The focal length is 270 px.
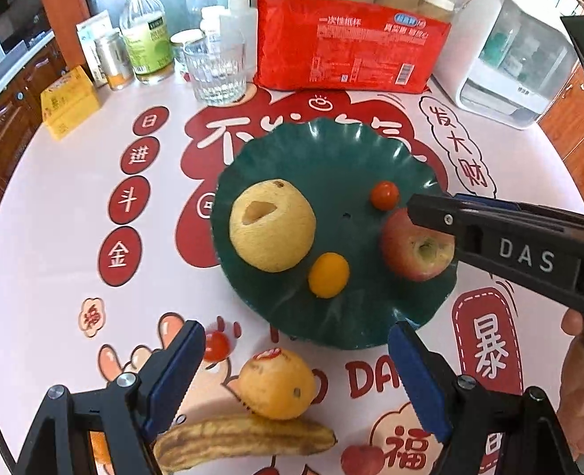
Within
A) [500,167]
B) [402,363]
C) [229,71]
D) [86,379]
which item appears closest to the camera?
[402,363]

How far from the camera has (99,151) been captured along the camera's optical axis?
29.8 cm

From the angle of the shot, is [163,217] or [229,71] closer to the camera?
[163,217]

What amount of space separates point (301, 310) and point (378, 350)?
78 mm

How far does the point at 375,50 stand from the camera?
300mm

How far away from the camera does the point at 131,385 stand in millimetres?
66

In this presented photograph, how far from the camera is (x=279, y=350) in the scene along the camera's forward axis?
17.5cm

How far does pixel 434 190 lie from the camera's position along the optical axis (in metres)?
0.266

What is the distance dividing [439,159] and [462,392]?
337 millimetres

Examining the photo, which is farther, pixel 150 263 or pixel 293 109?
pixel 293 109

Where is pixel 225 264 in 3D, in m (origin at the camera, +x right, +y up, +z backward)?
(-0.053, -0.021, -0.212)

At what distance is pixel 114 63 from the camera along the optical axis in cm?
32.3

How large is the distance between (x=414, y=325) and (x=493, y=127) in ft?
1.460

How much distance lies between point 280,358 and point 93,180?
31.0cm

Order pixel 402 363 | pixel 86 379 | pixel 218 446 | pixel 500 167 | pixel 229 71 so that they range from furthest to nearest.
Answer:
pixel 500 167
pixel 229 71
pixel 86 379
pixel 218 446
pixel 402 363

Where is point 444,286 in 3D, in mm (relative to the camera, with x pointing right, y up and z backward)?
(138, -43, -217)

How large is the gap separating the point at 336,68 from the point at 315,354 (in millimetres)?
352

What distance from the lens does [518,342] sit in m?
0.218

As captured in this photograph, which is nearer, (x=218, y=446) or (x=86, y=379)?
(x=218, y=446)

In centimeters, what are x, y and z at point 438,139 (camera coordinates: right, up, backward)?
(21.5, 14.7, -34.3)

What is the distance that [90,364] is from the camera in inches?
7.33

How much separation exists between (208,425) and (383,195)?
0.810 feet

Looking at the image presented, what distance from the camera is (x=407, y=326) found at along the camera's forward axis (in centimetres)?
10.4
